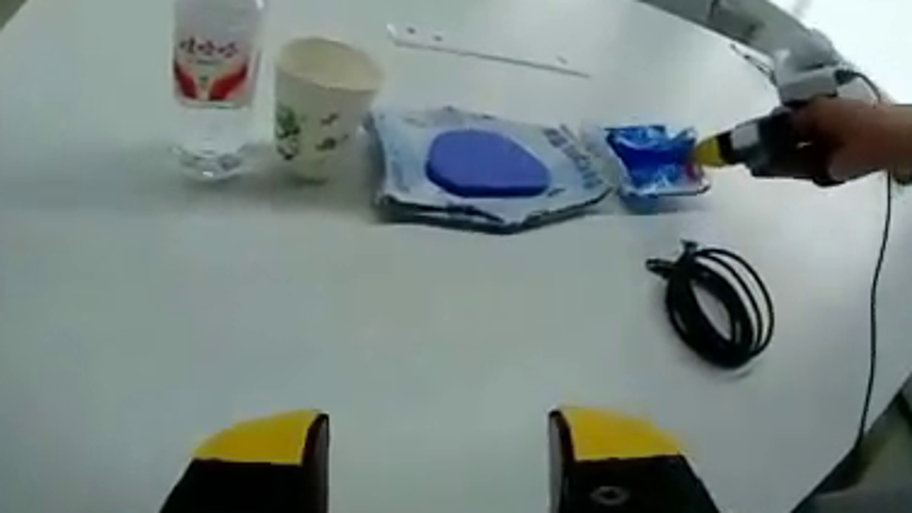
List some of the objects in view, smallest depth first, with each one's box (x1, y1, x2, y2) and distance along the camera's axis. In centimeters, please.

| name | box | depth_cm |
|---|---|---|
| paper cup | [276, 39, 382, 181] | 29.5 |
| coiled black cable | [648, 242, 774, 368] | 38.4 |
| wet wipes package | [370, 106, 612, 232] | 38.6 |
| small blue packet | [590, 123, 709, 213] | 46.7 |
| white ruler | [387, 24, 590, 77] | 63.3 |

